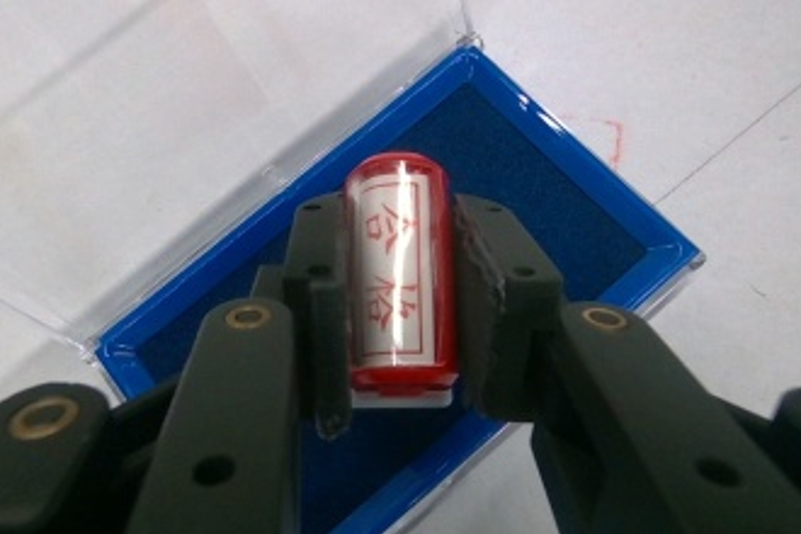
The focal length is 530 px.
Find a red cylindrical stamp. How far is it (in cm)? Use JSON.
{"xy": [394, 190], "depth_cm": 10.5}
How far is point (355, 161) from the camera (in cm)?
14.2
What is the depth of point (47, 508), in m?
0.050
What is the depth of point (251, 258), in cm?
14.1
